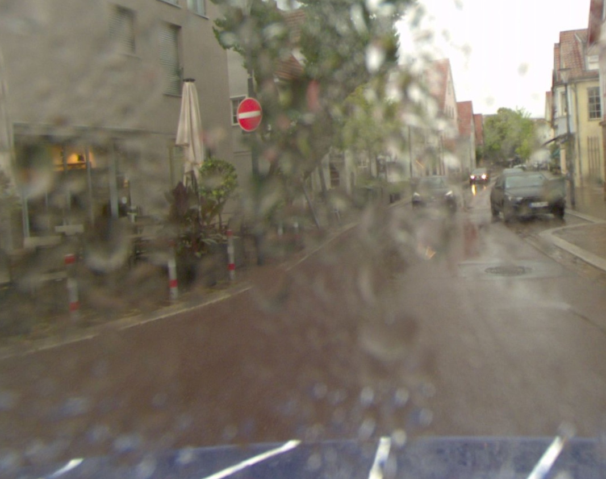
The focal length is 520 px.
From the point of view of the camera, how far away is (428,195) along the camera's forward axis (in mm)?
19570

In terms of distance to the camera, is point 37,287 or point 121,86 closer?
point 37,287

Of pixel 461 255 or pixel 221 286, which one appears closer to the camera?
pixel 221 286

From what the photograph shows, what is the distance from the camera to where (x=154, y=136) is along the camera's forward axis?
53.3 ft

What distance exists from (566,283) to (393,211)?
618 inches

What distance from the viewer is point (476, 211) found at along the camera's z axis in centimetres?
1959

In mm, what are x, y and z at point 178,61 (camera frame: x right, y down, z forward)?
(-3878, -5868, 17276)

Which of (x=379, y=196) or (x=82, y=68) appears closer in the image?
(x=82, y=68)

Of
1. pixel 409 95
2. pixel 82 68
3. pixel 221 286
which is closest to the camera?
pixel 221 286

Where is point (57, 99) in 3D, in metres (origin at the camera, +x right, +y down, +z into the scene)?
(-5.77, -3.44, 13.38)

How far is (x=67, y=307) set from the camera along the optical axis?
754 cm

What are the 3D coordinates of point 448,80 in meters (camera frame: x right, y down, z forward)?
(17.75, -18.87, 58.13)

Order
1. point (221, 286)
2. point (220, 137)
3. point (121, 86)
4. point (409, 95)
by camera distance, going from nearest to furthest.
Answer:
1. point (221, 286)
2. point (121, 86)
3. point (220, 137)
4. point (409, 95)

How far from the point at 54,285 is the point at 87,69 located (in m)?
8.81

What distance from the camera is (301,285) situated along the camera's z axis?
842 centimetres

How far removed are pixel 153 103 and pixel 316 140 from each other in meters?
5.11

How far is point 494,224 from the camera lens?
14709 mm

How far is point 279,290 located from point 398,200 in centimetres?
1980

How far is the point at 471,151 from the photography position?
232 feet

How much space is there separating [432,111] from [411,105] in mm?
6669

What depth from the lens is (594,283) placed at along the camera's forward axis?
6774 mm

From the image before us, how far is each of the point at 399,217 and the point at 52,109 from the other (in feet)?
36.9

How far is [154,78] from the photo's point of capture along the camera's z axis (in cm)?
1617
